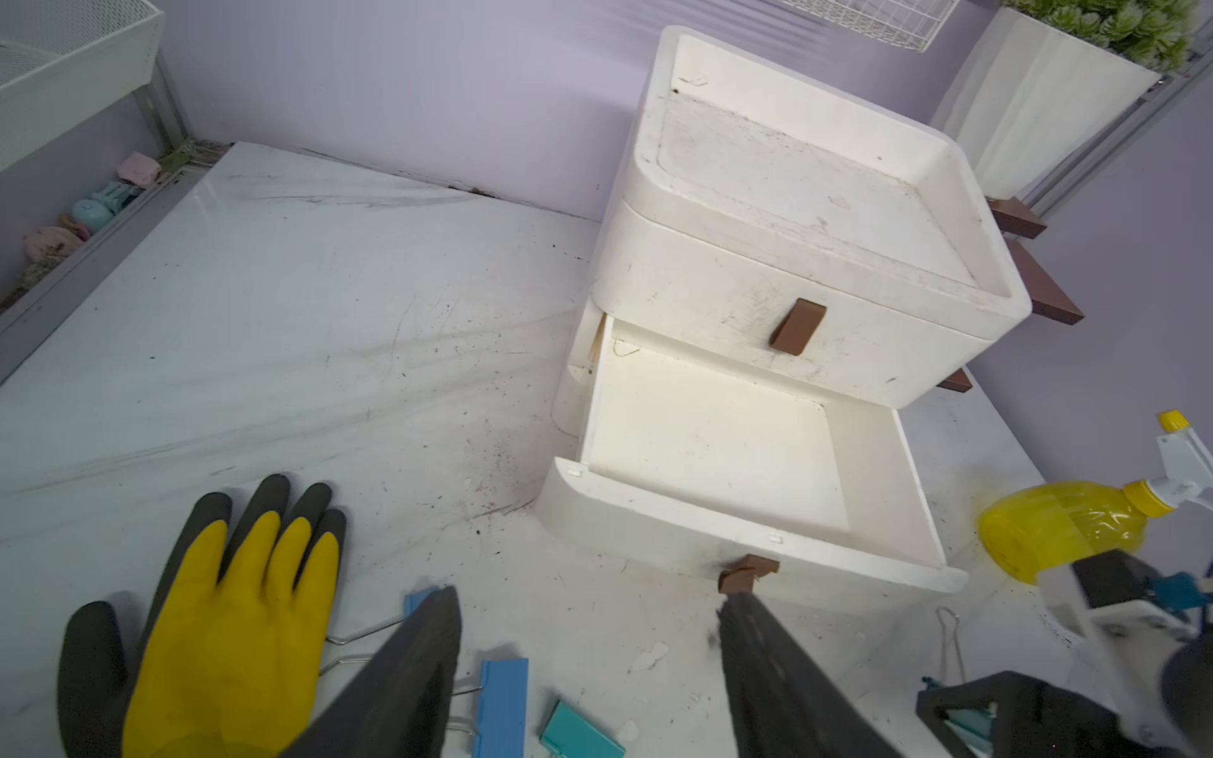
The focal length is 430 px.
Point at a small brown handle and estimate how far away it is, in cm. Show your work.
Pixel: (806, 314)
Opposite edges: (782, 351), (812, 302)
Apparent size = √((812 - 782)² + (351 - 302)²) = 57 px
Real size ≈ 3.5 cm
Depth = focal length · real size / apparent size = 430 · 3.5 / 57 = 26.4 cm
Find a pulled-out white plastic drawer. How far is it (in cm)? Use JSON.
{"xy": [730, 462], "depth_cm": 34.8}
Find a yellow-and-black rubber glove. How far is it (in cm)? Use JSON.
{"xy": [217, 693], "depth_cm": 23.9}
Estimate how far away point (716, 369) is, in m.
0.396
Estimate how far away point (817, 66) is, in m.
0.512
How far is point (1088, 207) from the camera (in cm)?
59.1
